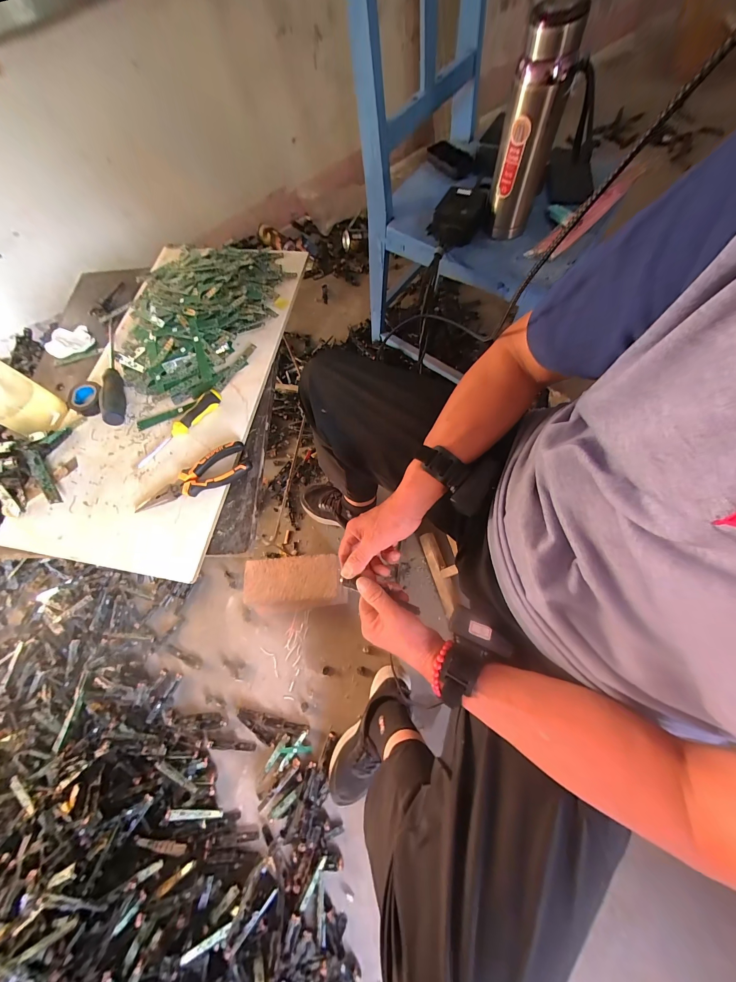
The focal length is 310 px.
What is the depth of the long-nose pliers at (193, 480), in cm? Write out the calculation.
Edges: (138, 510), (242, 442)
Real size across the line of sight ≈ 16.7 cm
Size in pixels = √((242 − 138)² + (510 − 442)²) = 124 px
Distance from the camera = focal length × real size ÷ size in pixels = 310 × 16.7 ÷ 124 = 41.8 cm
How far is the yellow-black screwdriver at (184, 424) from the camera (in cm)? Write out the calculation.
Edges: (137, 466), (220, 395)
Real size across the line of sight ≈ 15.8 cm
Size in pixels = √((220 − 137)² + (466 − 395)²) = 109 px
Distance from the camera = focal length × real size ÷ size in pixels = 310 × 15.8 ÷ 109 = 44.9 cm
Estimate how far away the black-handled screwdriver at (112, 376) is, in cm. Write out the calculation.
Edges: (110, 320), (117, 426)
Real size across the line of sight ≈ 16.9 cm
Size in pixels = √((117 − 110)² + (426 − 320)²) = 106 px
Distance from the camera = focal length × real size ÷ size in pixels = 310 × 16.9 ÷ 106 = 49.4 cm
